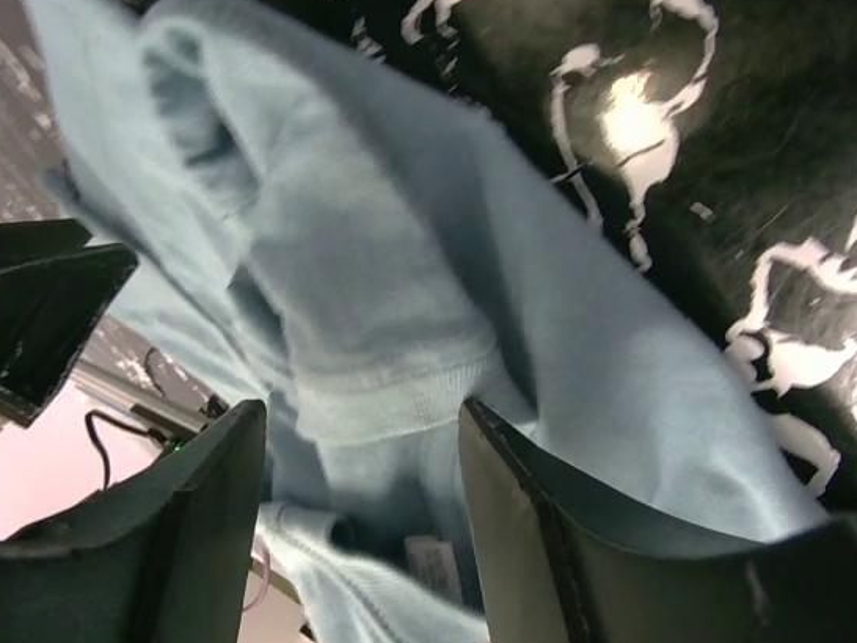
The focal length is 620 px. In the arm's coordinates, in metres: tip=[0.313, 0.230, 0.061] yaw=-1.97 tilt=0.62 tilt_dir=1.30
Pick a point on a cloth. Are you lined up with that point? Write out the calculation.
Cloth: pixel (363, 265)
Where the gripper would land, going straight down: (377, 391)
Error right in the picture ≈ -0.015 m
Error up in the picture ≈ 0.023 m
Picture right, in the arm's axes = (cos(yaw), sin(yaw)) = (cos(-1.97), sin(-1.97)) = (-0.389, -0.921)
Picture up, in the arm's axes = (-sin(yaw), cos(yaw)) = (0.921, -0.389)
Move = error right × picture right + error up × picture up = -0.015 × (-0.389, -0.921) + 0.023 × (0.921, -0.389) = (0.027, 0.005) m
New position = tip + move = (0.313, 0.230) + (0.027, 0.005) = (0.340, 0.235) m
Distance to move = √(0.027² + 0.005²) = 0.027 m
Lined up (within 0.02 m)? 0.027 ≥ 0.02, so no
